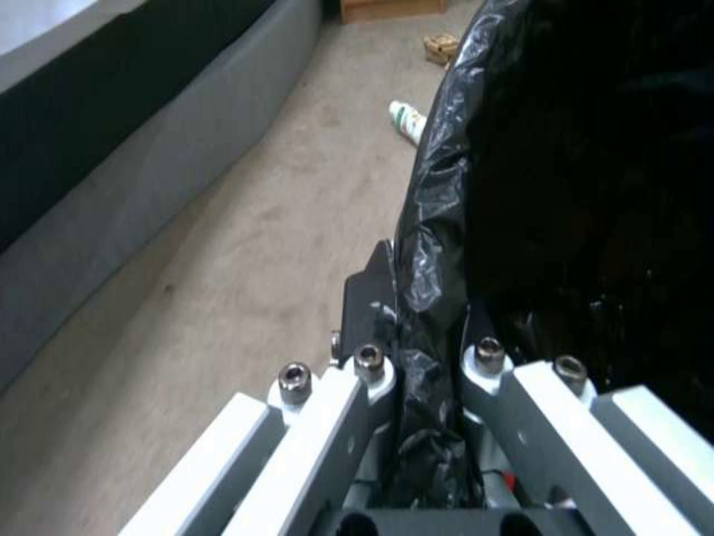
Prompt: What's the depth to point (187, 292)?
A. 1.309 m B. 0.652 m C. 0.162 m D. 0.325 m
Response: B

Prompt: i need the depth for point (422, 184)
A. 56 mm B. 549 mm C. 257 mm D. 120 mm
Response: D

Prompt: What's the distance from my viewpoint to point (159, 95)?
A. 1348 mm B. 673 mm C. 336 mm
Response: B

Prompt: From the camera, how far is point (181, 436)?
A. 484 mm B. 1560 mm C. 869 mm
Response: A

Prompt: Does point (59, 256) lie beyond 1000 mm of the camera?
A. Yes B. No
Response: B

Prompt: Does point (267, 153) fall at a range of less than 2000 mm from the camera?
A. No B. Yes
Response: B

